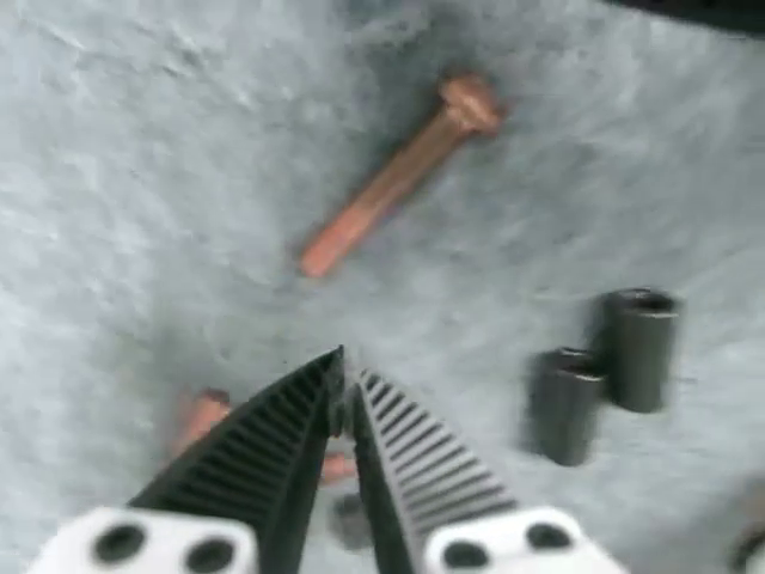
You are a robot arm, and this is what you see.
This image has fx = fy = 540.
Question: The dark metal sleeve located at (641, 316) — how long is it (millimeters)? Roughly is fine.
Answer: close to 40 mm

Question: Depth estimate for the copper bolt located at (469, 110), please. I need it in millimeters. Roughly is fine.
Answer: Looks like 146 mm.

